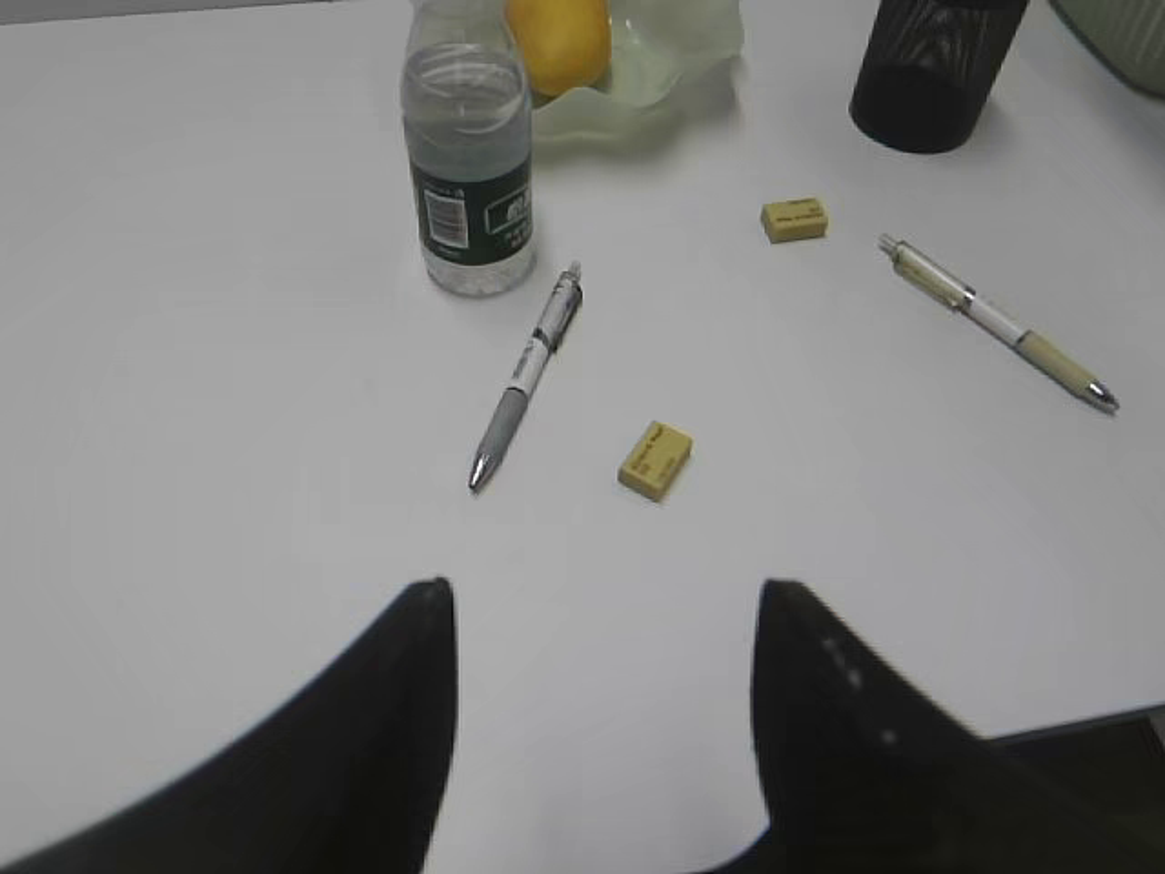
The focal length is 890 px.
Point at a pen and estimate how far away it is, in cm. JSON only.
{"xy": [523, 379], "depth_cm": 42.9}
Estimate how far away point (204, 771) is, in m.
0.07
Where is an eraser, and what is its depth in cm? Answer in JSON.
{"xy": [656, 461], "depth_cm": 40.1}
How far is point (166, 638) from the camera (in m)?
0.36
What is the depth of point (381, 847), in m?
0.09
